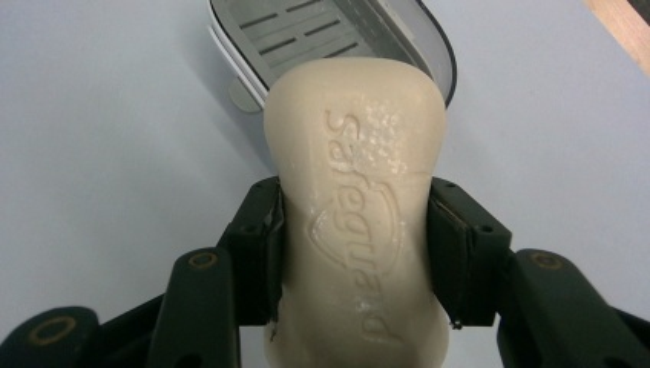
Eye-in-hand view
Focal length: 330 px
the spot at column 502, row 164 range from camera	21 cm
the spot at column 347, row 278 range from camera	8 cm
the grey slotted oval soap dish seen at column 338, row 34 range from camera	16 cm
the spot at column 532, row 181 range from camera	21 cm
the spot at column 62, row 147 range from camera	18 cm
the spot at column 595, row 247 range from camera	21 cm
